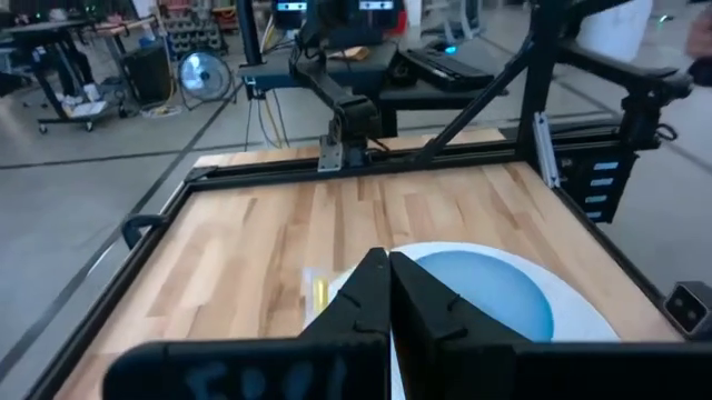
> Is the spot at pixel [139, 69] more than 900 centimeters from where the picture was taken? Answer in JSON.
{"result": false}
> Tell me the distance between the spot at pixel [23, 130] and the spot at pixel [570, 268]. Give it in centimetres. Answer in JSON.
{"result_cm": 564.1}
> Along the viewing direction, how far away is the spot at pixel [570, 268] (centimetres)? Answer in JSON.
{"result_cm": 51.4}
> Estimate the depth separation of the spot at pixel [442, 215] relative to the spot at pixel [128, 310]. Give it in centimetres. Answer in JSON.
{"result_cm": 12.4}
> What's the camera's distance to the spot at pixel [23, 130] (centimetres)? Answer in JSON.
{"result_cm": 415.7}
